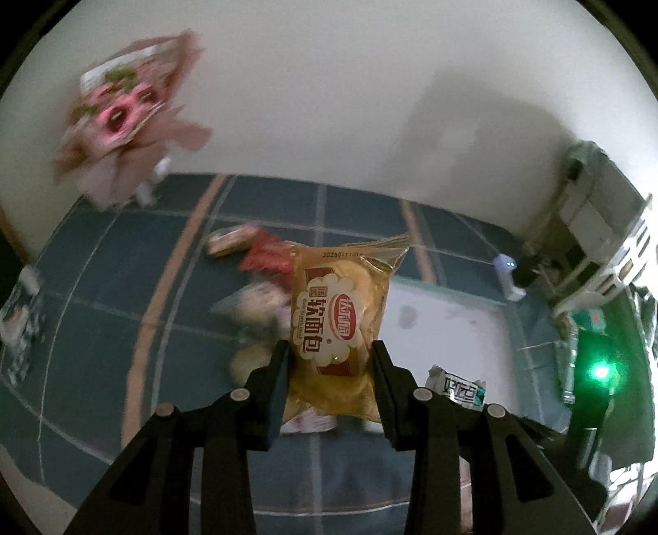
(1) Work out which of point (486, 155) and point (156, 269) is closer to the camera.
Solution: Point (156, 269).
(2) How far does the camera sit from point (337, 269) (millimeters)?
Solution: 117 mm.
(3) Can you tell how far point (412, 329) is from the camera (millimeters)?
Solution: 367 mm.
(4) What's the range from the camera to point (302, 296) (millimeters)?
Solution: 115 mm.
(5) Depth estimate for point (403, 302), please. (Unit: millimeters)
Solution: 391 mm.
(6) How far does the camera sit from point (463, 284) (millimeters)?
Solution: 450 mm.
